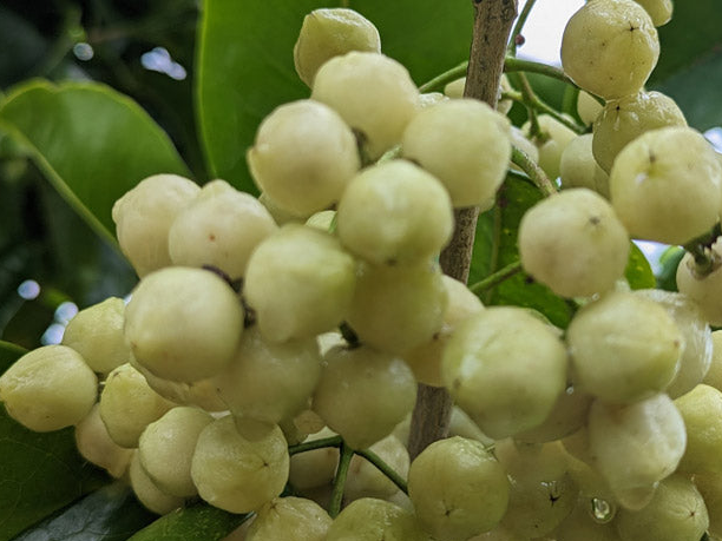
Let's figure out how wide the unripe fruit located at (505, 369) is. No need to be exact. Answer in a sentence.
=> I'd say 0.01 m.
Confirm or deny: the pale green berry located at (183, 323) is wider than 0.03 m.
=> No.
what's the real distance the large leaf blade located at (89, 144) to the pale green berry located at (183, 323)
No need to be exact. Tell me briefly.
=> About 0.11 m apart.
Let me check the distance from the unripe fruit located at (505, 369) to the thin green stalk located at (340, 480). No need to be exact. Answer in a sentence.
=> They're about 0.03 m apart.
